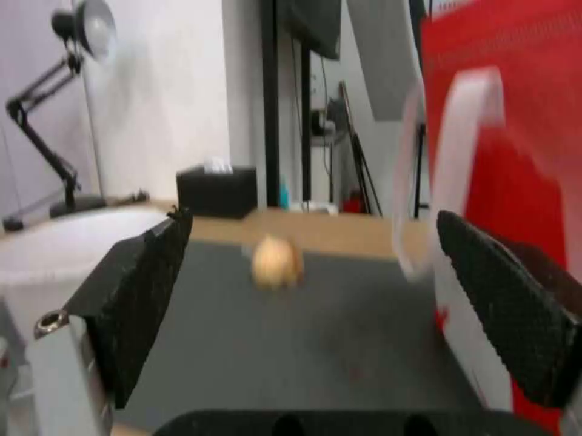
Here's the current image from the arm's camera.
Prompt: Checking: how far is the ball from my camera right now?
Response: 0.49 m.

Prompt: The ball — how wide is it in reality?
Response: 0.09 m.

